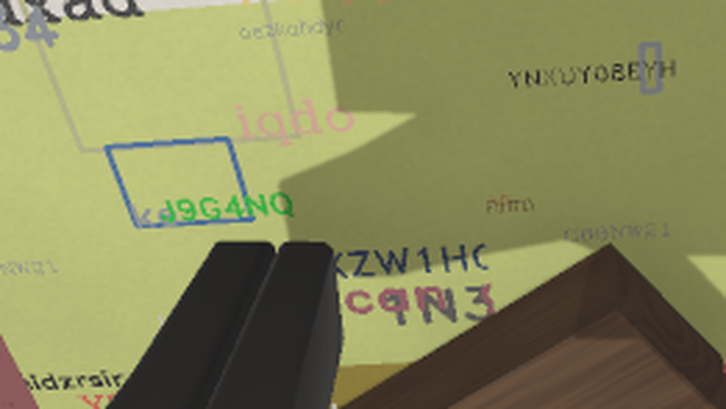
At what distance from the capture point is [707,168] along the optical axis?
0.09m

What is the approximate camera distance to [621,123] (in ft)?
0.28

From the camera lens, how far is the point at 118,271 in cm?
10.8

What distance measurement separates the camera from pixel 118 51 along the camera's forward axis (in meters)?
0.09

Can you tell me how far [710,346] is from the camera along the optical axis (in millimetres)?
100

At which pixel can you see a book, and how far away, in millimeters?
[663,12], 79 millimeters

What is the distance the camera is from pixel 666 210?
0.299 ft
